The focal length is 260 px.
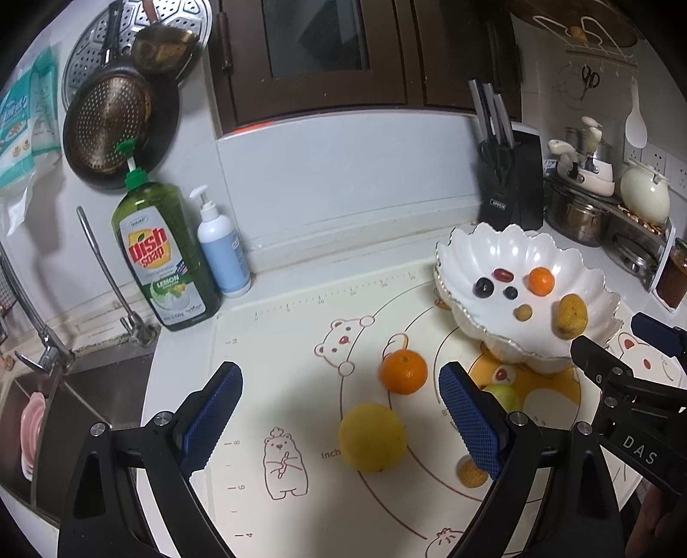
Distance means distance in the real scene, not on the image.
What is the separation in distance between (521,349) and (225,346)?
0.348 metres

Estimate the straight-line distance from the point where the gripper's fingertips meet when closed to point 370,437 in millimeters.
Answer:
85

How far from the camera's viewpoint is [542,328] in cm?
27.2

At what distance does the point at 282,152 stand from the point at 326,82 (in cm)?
17.4

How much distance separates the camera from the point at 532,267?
35.2cm

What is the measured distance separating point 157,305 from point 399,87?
1.940ft

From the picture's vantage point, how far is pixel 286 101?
1.231 feet

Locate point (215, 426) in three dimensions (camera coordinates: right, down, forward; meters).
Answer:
(-0.045, 0.049, 0.079)

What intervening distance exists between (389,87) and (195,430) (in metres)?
0.582

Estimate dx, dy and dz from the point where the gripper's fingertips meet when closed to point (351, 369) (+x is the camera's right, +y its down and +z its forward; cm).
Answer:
(1.2, 5.1, 15.4)

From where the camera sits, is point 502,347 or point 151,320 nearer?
point 502,347

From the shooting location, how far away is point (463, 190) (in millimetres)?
515

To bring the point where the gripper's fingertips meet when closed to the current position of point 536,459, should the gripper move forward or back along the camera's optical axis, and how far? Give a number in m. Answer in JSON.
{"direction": "back", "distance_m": 0.084}

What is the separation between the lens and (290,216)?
1.451 feet

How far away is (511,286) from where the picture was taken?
325 mm

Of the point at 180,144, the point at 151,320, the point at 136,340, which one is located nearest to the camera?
the point at 180,144

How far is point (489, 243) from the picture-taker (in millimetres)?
377

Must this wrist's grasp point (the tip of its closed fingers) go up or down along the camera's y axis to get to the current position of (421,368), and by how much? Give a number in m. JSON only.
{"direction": "down", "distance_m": 0.039}

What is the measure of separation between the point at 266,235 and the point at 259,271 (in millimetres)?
68

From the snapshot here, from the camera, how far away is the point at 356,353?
30.1cm

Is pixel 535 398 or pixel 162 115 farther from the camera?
pixel 162 115

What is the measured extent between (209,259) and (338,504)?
0.361m

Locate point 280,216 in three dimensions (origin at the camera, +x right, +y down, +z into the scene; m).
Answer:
(-0.104, -0.130, 0.437)

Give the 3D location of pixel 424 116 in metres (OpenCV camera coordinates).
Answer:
(0.157, -0.327, 0.396)

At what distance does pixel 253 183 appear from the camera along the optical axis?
1.275 ft

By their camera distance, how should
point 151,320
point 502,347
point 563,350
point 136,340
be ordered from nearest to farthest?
1. point 502,347
2. point 563,350
3. point 136,340
4. point 151,320

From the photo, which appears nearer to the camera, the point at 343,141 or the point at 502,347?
the point at 502,347
